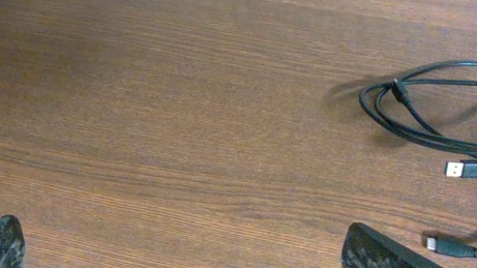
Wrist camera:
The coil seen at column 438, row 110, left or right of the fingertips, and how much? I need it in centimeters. Measured sideways from the fingers, the position of the coil seen at column 438, row 110 is 28.0 cm to the right.
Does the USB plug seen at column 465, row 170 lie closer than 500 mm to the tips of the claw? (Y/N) Y
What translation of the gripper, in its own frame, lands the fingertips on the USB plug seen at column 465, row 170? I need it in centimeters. The TCP reaches the USB plug seen at column 465, row 170 after a tool-frame translation of 28.7 cm to the right, 12.8 cm down and 21.8 cm forward.
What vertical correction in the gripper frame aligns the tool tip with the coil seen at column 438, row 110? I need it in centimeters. The TCP, moving up or down in the gripper's own frame to center on the coil seen at column 438, row 110, needs to go 8.3 cm down.
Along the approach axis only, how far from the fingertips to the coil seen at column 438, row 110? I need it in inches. The axial distance from the jaws to the coil seen at column 438, row 110 is 10.7 in.
